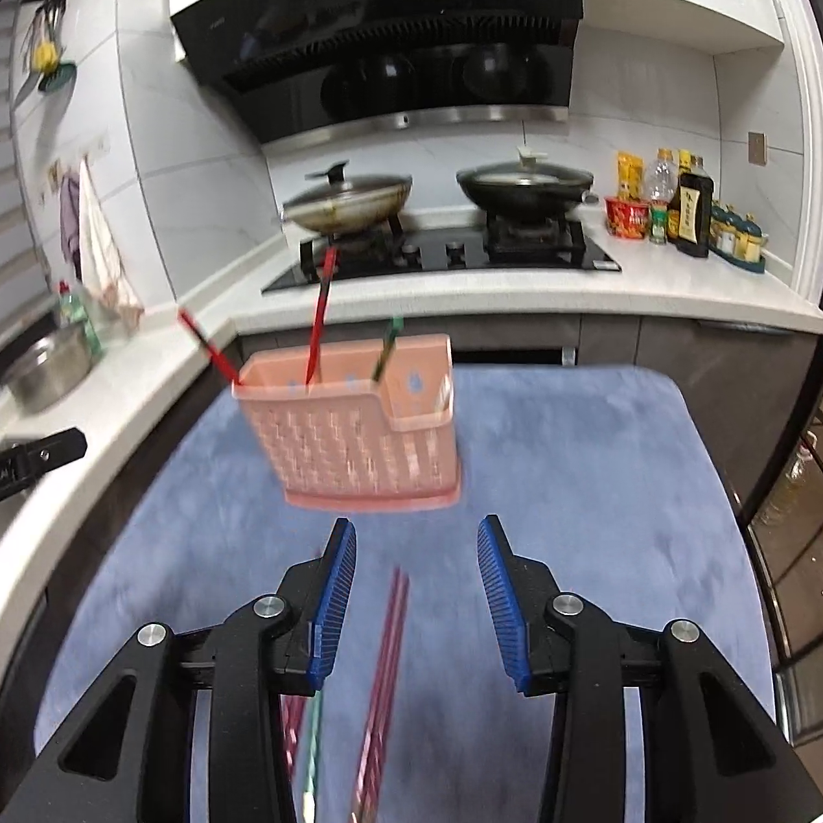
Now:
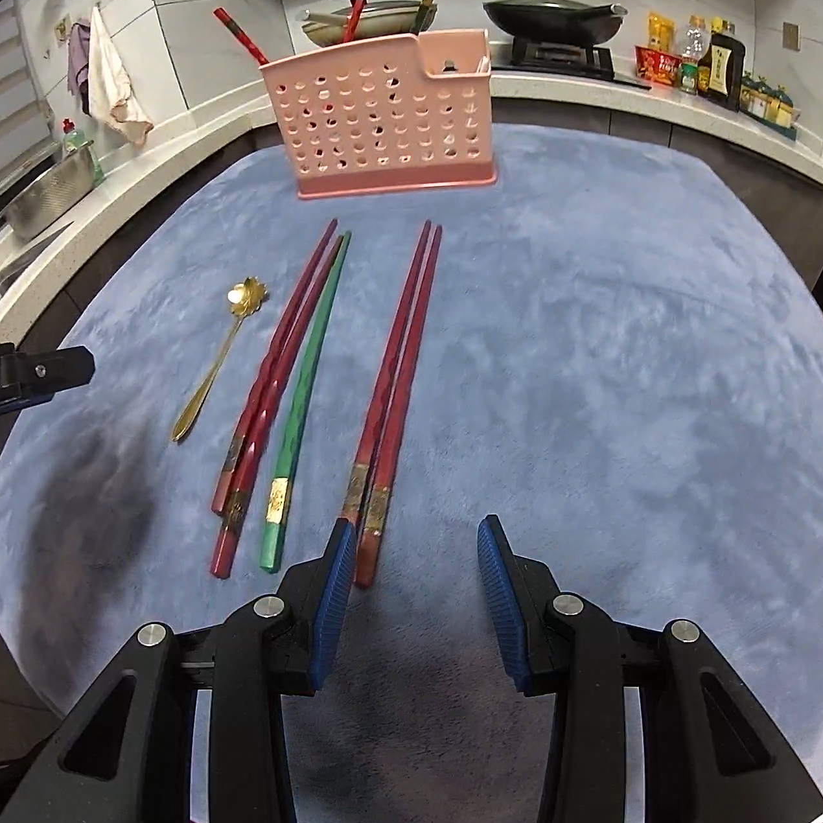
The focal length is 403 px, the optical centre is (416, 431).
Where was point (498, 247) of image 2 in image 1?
[453, 602]
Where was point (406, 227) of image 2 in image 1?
[378, 571]
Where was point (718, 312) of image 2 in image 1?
hidden
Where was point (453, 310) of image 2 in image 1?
[414, 679]
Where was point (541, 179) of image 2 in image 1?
[501, 485]
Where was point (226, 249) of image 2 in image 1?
[226, 555]
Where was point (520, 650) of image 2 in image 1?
on the gripper
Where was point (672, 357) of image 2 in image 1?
hidden
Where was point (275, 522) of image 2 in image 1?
[304, 820]
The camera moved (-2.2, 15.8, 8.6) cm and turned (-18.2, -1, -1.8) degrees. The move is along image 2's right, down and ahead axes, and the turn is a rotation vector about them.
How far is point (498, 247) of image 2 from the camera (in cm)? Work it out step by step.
Match in image 1: (453, 602)
Lens distortion: too large to triangulate
Estimated depth ≈ 24.1 cm
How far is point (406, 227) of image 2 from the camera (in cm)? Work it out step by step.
Match in image 1: (378, 571)
Lens distortion: too large to triangulate
Estimated depth ≈ 26.7 cm
